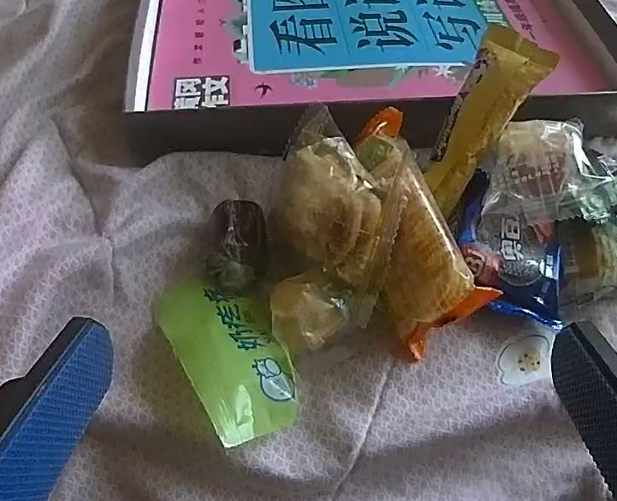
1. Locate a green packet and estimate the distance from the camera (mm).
[229, 364], 185 mm
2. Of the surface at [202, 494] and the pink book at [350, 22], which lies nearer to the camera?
The surface at [202, 494]
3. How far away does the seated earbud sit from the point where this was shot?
I can't tell, because I don't see any seated earbud.
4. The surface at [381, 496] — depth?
184 mm
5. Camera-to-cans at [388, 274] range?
I don't see any cans in this image.
